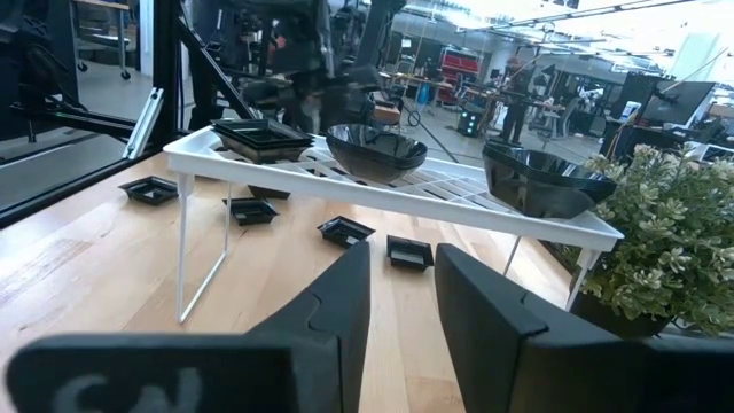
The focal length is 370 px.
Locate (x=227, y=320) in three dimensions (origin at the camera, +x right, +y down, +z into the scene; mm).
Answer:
(-123, 99, 327)

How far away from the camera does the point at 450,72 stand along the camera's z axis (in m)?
4.080

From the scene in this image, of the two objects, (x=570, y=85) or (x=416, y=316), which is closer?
(x=416, y=316)

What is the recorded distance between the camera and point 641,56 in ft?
12.762

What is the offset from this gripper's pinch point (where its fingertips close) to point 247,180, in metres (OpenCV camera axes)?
(-0.094, -0.038, 0.149)

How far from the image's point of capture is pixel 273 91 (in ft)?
1.572

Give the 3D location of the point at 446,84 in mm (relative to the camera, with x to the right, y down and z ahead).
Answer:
(877, -1370, 4116)

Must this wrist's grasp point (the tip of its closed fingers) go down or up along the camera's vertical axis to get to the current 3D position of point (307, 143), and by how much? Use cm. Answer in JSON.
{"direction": "up", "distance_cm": 7.2}

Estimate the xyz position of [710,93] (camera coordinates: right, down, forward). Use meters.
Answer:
(3.009, -1.006, 3.240)

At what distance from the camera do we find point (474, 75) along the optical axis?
13.354 ft

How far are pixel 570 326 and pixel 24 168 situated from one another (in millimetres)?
658

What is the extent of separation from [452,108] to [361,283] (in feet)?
14.277

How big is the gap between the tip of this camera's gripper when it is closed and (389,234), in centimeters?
44.8

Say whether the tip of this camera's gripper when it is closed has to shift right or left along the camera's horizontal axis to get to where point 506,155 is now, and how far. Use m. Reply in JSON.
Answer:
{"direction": "right", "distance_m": 0.102}

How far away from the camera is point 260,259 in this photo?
424 mm

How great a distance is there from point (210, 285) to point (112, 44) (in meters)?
3.317

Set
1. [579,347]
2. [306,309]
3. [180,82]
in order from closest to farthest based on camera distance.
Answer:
[579,347] < [306,309] < [180,82]

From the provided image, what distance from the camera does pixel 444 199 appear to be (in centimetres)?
29.2

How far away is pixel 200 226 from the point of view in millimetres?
461

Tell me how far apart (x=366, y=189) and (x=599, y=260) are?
25.6 cm

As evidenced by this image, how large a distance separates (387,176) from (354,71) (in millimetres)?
222

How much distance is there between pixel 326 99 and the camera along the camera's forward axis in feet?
1.544

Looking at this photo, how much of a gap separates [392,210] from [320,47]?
26.6 cm

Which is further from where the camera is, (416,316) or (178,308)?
(416,316)

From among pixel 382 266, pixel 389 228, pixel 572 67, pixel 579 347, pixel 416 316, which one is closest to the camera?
pixel 579 347

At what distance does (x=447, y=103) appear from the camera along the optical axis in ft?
13.672

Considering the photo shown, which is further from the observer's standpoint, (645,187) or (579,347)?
(645,187)
